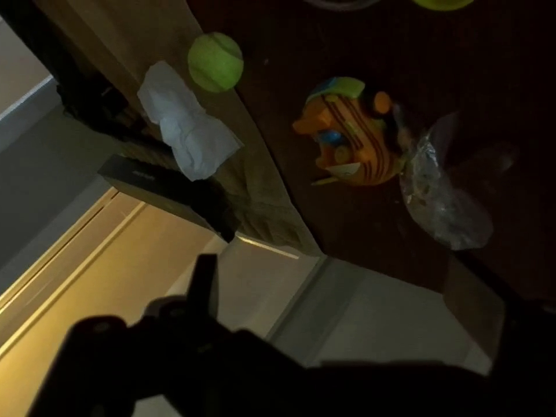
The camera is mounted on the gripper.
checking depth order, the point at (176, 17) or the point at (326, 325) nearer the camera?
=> Should be the point at (176, 17).
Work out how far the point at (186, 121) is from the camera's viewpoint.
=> Approximately 61.8 cm.
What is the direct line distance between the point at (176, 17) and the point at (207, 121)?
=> Roughly 15.2 cm in a straight line.
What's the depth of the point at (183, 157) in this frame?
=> It's about 63.5 cm away.
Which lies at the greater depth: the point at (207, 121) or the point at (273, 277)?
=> The point at (273, 277) lies farther out.
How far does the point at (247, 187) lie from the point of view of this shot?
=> Roughly 73.1 cm.
